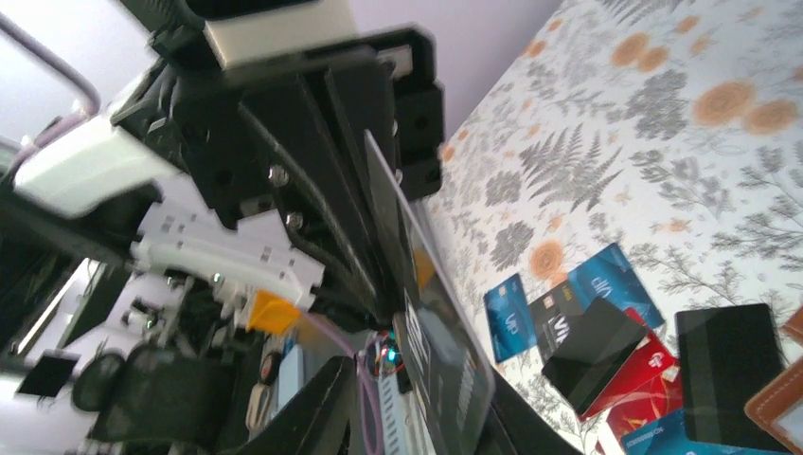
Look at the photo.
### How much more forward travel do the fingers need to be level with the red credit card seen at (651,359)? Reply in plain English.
Ignoring sideways offset, the red credit card seen at (651,359) is ahead of the fingertips along the gripper's axis by 158 mm.

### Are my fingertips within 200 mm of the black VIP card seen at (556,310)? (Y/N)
N

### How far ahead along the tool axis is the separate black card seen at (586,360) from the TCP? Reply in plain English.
Moving straight along its axis, the tool tip reaches the level of the separate black card seen at (586,360) after 187 mm.

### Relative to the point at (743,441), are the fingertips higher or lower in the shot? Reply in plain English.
The fingertips are higher in the shot.

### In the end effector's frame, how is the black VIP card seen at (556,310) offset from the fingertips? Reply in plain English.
The TCP reaches the black VIP card seen at (556,310) after a tool-frame translation of 134 mm to the right, 157 mm down and 242 mm forward.

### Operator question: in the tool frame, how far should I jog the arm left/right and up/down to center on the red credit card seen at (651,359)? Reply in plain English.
To center the red credit card seen at (651,359) on the tool axis, the gripper moves 174 mm to the right and 138 mm down.

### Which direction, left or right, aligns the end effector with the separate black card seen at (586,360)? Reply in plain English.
The separate black card seen at (586,360) lies to the gripper's right.

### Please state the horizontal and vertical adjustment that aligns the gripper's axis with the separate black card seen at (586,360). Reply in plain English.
To line the gripper up with the separate black card seen at (586,360) in its own frame, it should move 144 mm to the right and 167 mm down.

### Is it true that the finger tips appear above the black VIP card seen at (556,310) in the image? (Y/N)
N.

